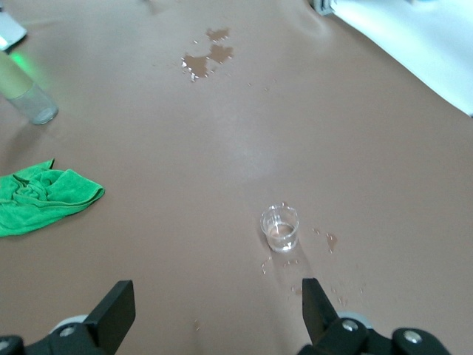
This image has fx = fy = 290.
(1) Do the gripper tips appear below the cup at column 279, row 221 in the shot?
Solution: Yes.
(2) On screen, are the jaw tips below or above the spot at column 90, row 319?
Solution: Above.
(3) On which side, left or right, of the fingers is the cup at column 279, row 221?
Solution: Right.
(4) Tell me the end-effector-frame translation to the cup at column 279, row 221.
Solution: Right 3.0 inches, down 1.5 inches and forward 10.6 inches.
